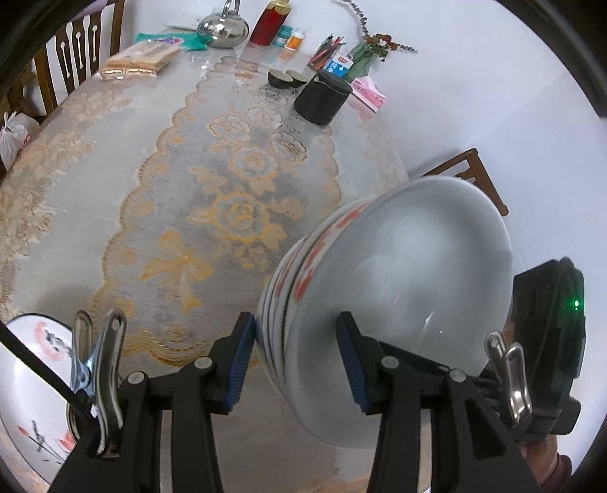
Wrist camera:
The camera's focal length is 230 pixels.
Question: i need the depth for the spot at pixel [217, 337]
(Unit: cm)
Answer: It's about 20.9 cm away.

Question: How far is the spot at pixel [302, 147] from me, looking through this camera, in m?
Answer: It's roughly 0.377 m from the lens.

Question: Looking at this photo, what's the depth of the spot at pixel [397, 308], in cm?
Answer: The camera is 13.3 cm from the spot at pixel [397, 308].

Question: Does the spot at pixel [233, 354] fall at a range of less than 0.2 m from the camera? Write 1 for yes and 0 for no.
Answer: 1

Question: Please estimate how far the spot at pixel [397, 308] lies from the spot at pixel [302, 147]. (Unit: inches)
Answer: approx 13.3 in

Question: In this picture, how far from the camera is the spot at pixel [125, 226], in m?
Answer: 0.198 m, roughly.

